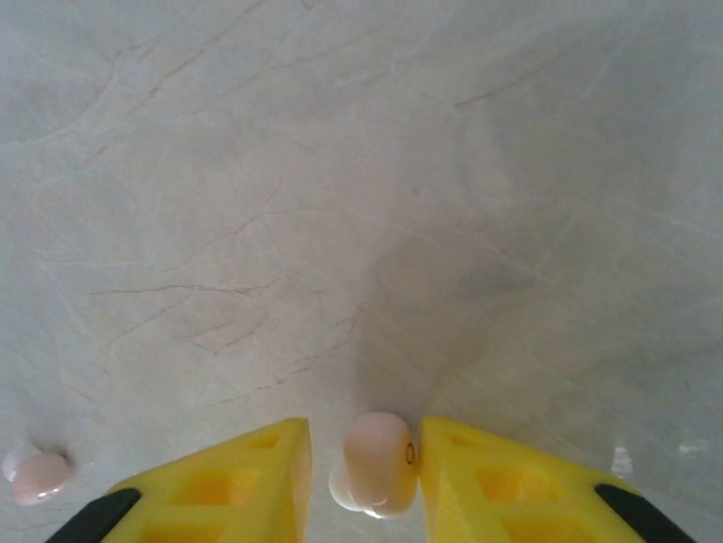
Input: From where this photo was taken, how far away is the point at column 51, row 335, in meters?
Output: About 0.140 meters
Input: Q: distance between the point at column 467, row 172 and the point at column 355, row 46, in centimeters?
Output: About 2.9 centimeters
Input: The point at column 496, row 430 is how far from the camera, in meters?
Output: About 0.089 meters
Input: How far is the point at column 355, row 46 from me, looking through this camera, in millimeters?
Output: About 76 millimeters
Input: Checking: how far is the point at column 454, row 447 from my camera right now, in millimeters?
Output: About 75 millimeters
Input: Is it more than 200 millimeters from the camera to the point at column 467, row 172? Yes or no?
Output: No
